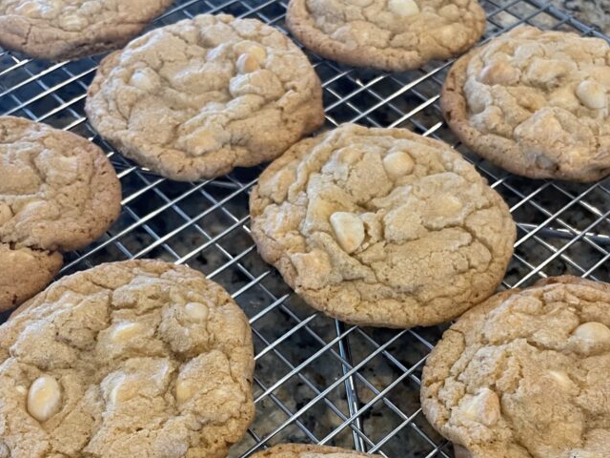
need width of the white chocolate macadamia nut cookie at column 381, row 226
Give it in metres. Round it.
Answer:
0.08
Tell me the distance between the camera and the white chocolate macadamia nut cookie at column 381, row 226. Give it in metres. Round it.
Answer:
0.31
